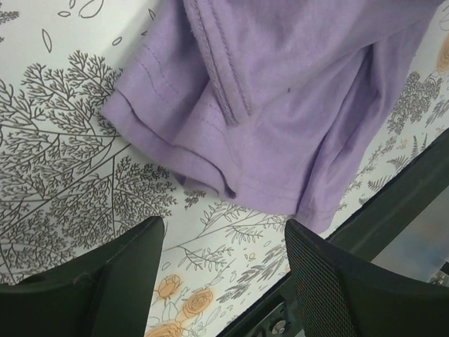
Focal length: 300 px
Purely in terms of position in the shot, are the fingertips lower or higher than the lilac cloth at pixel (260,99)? lower
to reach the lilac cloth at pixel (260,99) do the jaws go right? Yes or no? yes
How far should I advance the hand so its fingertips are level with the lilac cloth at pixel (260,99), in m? 0.025
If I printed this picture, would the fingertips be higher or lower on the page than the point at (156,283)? higher
